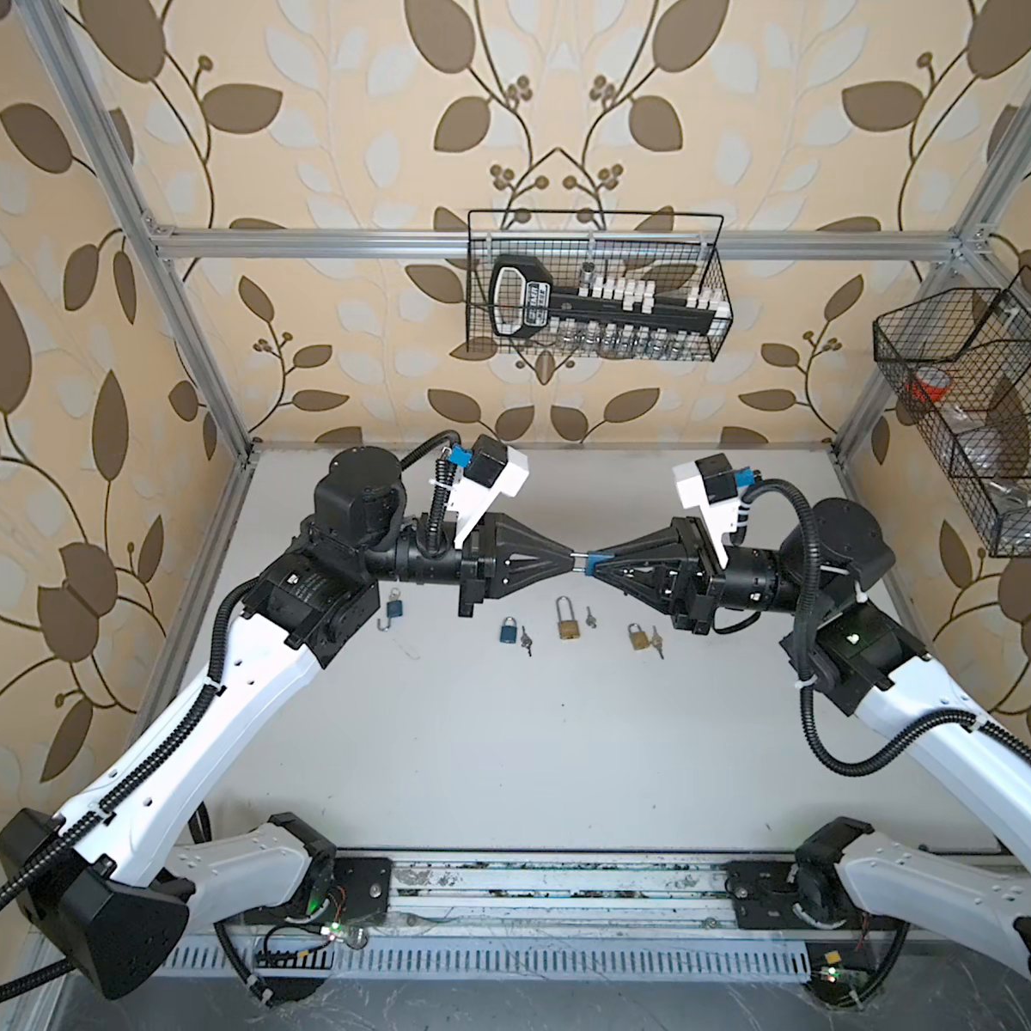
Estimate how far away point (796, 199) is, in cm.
89.9
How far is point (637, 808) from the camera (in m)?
0.82
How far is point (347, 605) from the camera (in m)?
0.49
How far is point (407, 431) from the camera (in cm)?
124.5
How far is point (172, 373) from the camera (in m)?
1.08
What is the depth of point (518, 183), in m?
0.89
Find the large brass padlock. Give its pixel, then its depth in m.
(569, 628), 0.975 m
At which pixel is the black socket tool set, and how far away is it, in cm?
(605, 313), 84.7 cm
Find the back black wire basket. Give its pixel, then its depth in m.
(581, 285), 0.833 m
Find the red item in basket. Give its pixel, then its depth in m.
(931, 383), 0.895 m
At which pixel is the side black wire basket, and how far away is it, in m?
(1011, 399), 0.818 m
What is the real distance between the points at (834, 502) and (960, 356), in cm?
60.2
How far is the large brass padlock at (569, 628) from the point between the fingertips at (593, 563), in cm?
42.2
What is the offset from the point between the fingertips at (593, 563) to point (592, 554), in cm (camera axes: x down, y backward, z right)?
-0.8, 0.4, -0.1
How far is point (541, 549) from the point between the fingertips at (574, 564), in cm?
3.9
